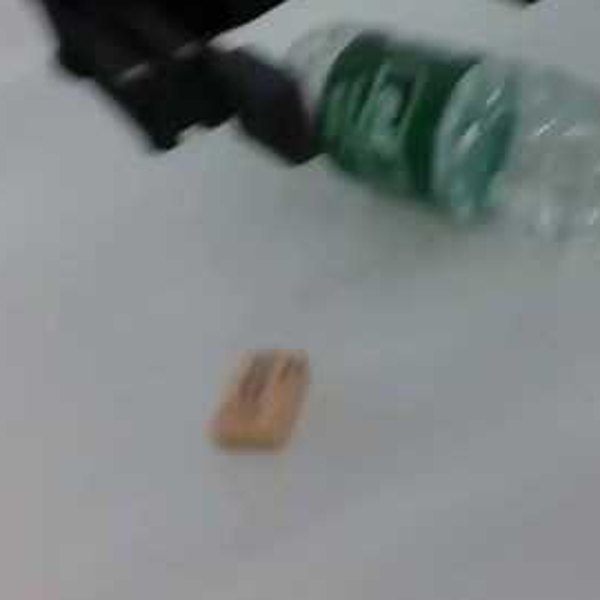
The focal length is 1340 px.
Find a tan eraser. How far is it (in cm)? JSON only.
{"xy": [261, 403], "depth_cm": 42.0}
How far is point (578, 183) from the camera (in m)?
0.445
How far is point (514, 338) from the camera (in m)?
0.434
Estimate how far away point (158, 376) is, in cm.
45.4
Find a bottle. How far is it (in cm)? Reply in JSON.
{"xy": [478, 136], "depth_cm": 44.9}
